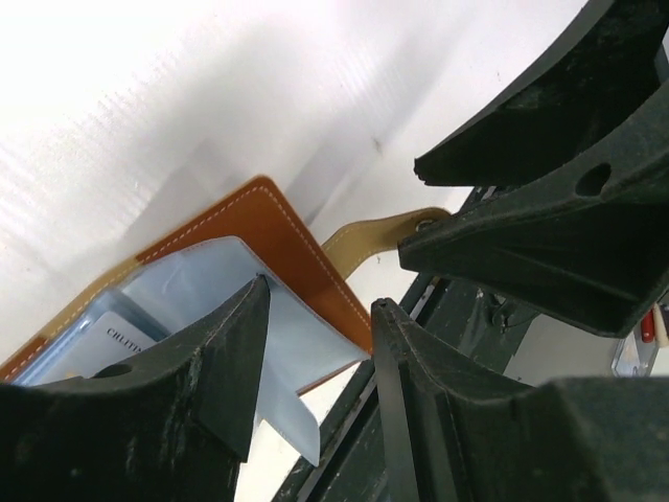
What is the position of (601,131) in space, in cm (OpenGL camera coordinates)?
(9.9, 4.7, -15.2)

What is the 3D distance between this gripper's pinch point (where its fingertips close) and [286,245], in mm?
28

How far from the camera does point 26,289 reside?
139 millimetres

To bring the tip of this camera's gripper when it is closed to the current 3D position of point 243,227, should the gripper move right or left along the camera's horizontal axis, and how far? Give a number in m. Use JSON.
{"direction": "left", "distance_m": 0.028}

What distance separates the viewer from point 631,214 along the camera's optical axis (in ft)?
0.342

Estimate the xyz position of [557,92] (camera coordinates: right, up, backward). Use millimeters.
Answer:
(78, 58, -144)

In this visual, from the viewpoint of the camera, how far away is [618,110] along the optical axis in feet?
0.472

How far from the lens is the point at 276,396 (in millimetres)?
170

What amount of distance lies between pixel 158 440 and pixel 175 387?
0.46 inches

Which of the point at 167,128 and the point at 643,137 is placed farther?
the point at 167,128

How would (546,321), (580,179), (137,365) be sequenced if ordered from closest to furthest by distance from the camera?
(137,365) → (580,179) → (546,321)

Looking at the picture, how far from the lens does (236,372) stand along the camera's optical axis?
104 mm

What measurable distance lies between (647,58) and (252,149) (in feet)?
0.491

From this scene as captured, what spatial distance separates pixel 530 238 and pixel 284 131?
0.403ft

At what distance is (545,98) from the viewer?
147mm

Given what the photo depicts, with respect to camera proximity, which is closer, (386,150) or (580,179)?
(580,179)

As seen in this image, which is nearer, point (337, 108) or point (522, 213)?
point (522, 213)

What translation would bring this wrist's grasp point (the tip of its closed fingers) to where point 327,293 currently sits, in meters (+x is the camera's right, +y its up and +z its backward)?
(0.002, 0.003, -0.022)

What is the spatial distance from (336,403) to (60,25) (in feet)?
0.708

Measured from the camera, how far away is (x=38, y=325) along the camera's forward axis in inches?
5.59

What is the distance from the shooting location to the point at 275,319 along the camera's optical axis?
0.532ft

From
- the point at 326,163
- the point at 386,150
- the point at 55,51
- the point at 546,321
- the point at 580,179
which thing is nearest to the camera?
the point at 580,179

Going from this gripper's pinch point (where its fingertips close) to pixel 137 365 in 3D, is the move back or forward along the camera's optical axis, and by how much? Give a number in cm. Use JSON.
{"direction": "back", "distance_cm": 6.6}

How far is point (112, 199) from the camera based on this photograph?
152mm

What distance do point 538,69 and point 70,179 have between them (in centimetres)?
17.1

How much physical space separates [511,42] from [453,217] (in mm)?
249

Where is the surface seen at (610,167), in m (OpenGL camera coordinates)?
(0.065, 0.021, -0.096)
